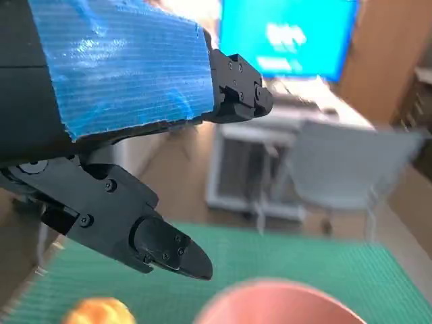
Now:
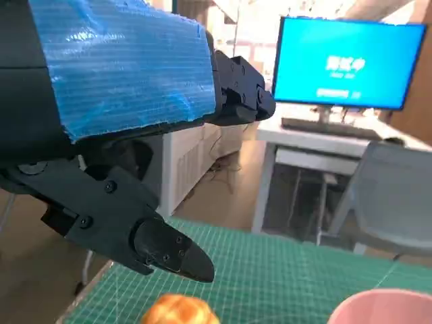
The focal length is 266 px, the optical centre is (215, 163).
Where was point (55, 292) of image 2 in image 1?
[12, 274]
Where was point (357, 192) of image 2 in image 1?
[294, 163]
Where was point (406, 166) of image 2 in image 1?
[334, 139]
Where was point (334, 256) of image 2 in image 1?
[250, 238]
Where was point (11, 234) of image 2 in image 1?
out of view
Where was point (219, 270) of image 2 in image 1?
hidden
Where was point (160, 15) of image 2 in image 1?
on the gripper
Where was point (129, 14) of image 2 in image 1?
on the gripper
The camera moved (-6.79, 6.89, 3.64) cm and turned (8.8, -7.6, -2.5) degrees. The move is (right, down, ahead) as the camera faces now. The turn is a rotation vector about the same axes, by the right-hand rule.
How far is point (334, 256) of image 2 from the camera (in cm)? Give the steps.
Same point in image 1: (250, 238)
Lens distortion: small
Without the rotation = (250, 238) rotated by (-8.8, 7.6, 2.5) degrees = (285, 290)
Disparity in x = 285 - 334 = -49 px
Pixels from centre = 285 - 215 = 70 px
Depth = (focal length * move right - pixels from centre * move ahead) / disparity = (266 * (-6.79) - 70 * 3.64) / (-49) = (-1806.14 - 254.8) / (-49) = -2060.94 / (-49) = 42.1 cm
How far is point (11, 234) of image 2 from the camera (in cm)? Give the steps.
Same point in image 1: out of view, so can't triangulate
Estimated depth: about 146.7 cm
